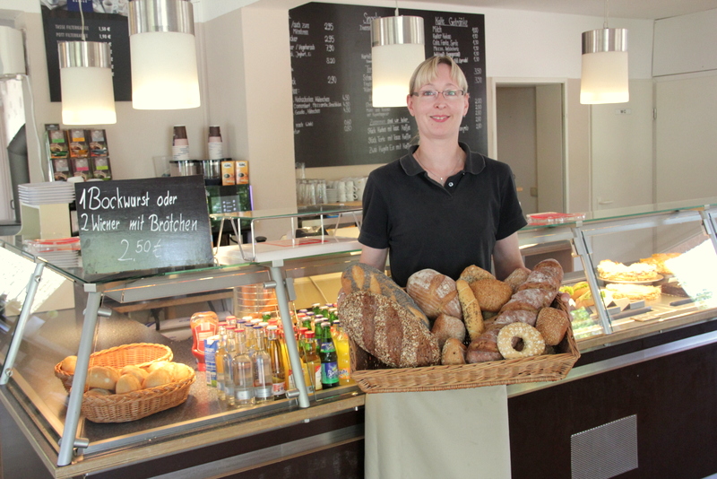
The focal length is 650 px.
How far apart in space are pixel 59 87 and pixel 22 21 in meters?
0.44

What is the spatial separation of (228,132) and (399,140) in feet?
5.11

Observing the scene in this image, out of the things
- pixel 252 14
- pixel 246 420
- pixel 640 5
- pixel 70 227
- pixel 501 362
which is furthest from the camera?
pixel 640 5

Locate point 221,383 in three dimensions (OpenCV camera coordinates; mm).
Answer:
(-399, 420, 1896)

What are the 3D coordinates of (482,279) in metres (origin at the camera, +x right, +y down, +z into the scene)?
(0.34, 0.11, 1.80)

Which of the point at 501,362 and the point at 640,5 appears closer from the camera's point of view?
the point at 501,362

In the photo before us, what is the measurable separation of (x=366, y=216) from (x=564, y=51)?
5.02 metres

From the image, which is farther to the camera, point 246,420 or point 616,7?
point 616,7

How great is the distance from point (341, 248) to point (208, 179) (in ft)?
7.93

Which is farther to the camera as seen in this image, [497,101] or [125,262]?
[497,101]

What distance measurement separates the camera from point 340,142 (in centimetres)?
511

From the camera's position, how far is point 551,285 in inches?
68.2

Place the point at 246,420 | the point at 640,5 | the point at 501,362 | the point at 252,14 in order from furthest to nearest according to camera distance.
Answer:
the point at 640,5 > the point at 252,14 > the point at 246,420 > the point at 501,362

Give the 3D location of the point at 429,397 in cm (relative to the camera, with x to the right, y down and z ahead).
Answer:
(20, 44, 182)

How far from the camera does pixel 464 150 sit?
2.00 m

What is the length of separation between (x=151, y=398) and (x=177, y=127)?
289 centimetres

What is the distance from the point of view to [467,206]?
1.91 metres

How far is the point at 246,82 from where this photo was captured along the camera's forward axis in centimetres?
421

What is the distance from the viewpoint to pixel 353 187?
4871mm

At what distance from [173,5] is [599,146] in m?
5.23

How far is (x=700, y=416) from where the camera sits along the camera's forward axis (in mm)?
2713

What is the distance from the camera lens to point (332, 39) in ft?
16.4

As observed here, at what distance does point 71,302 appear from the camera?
2125mm
